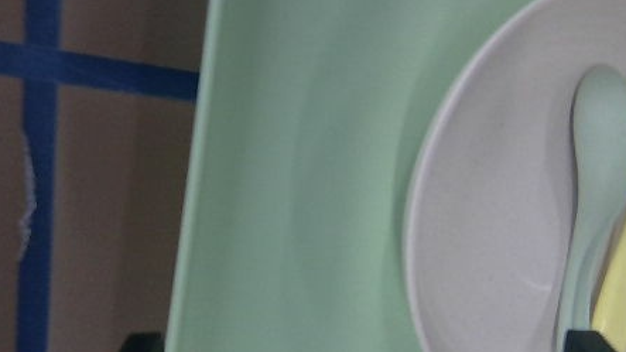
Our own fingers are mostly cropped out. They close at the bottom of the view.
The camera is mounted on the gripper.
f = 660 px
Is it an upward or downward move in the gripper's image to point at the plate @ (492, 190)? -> In the wrist camera image, pointing straight at the plate @ (492, 190) requires the gripper to move up.
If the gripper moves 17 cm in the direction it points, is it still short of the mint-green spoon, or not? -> no
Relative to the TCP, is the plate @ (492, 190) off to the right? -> yes
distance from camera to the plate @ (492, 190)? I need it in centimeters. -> The plate @ (492, 190) has a depth from the camera of 27.8 cm.
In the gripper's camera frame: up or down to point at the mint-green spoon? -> To point straight at the mint-green spoon, the robot's hand shifts in its camera picture up.
